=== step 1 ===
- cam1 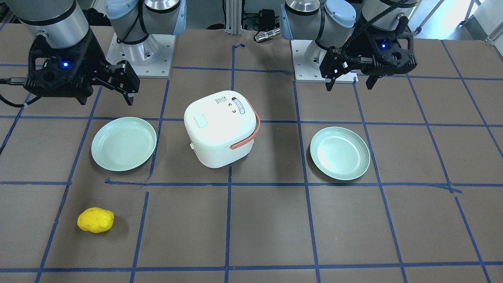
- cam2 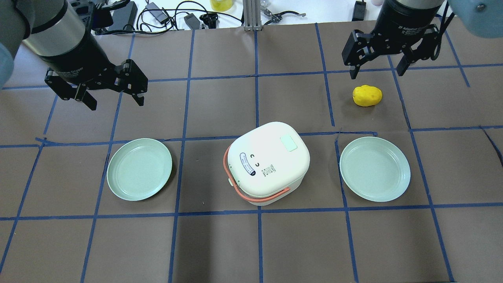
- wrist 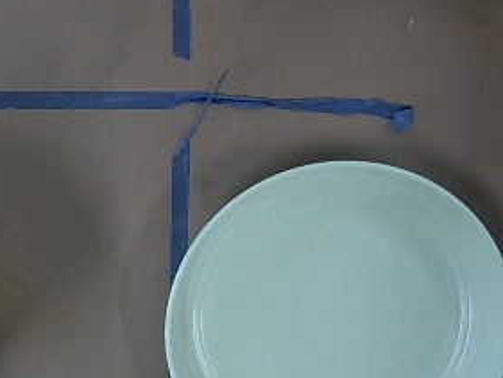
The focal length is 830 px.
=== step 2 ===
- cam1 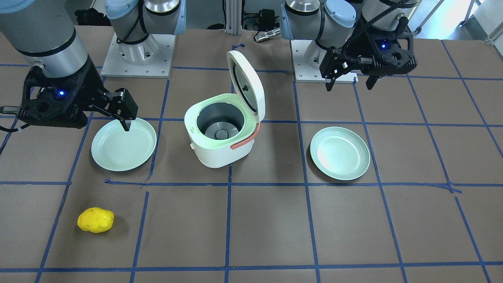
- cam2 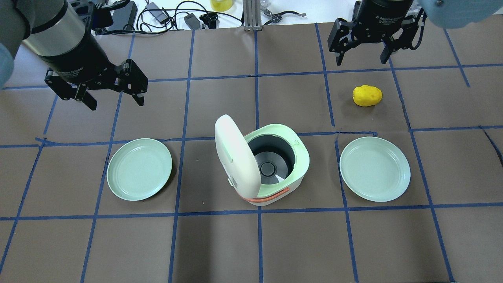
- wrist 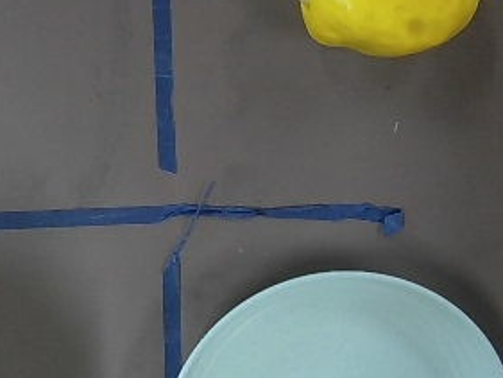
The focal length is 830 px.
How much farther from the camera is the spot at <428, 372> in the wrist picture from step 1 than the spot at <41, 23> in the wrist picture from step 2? 7.1 centimetres
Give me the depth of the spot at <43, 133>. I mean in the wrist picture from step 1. 46.4 centimetres
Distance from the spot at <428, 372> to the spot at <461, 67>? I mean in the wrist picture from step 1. 18.1 centimetres
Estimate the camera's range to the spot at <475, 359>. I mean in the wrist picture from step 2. 48.2 centimetres
